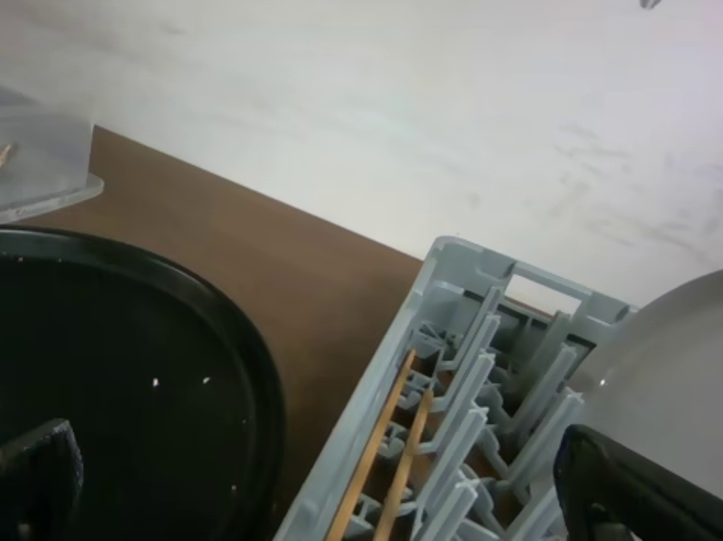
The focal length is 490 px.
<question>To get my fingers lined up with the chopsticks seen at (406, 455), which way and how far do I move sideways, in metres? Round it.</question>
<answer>0.06 to the right</answer>
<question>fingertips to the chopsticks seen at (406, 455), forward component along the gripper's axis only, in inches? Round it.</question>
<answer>6</answer>
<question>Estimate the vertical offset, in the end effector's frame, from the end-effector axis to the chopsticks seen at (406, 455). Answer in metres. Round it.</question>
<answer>0.17 down</answer>
